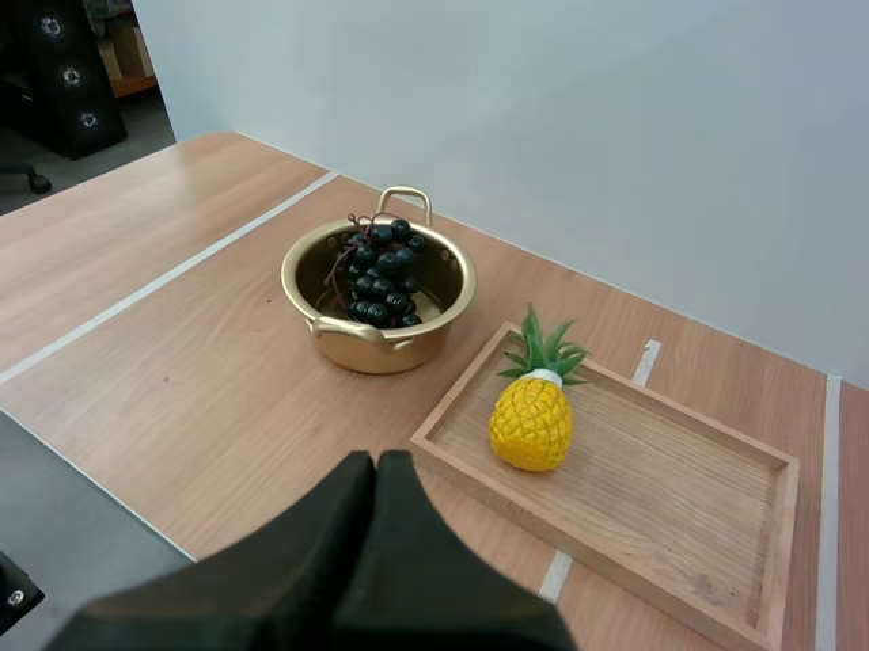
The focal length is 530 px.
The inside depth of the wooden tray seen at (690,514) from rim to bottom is 16 millimeters.
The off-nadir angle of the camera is 46°.
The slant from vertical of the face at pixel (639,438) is 89°.
